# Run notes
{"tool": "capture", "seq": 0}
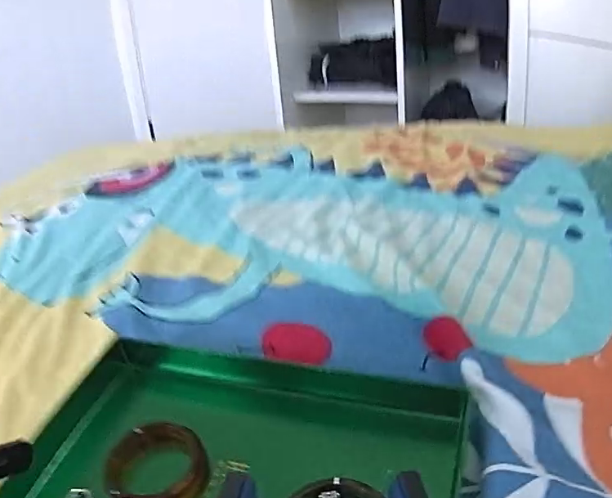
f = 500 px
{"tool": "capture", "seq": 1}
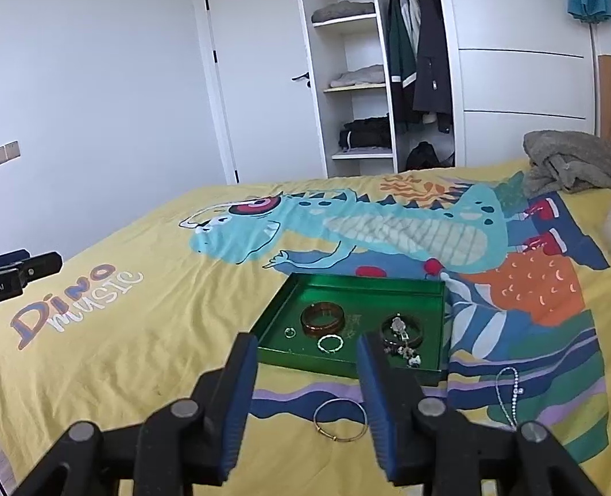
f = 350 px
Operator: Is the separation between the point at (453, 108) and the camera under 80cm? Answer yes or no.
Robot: No
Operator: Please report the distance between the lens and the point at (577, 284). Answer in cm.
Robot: 44.8
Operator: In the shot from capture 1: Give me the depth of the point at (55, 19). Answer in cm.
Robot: 133.8
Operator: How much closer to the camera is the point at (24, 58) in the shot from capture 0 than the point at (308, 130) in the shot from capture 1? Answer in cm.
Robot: 56.6
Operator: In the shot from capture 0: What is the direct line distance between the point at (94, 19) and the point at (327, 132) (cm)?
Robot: 183.8
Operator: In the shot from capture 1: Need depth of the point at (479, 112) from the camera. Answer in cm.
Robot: 142.5
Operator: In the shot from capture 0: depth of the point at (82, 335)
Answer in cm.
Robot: 48.1
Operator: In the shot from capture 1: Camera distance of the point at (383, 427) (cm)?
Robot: 8.2
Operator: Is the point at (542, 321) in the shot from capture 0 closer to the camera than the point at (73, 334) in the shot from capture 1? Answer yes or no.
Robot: Yes
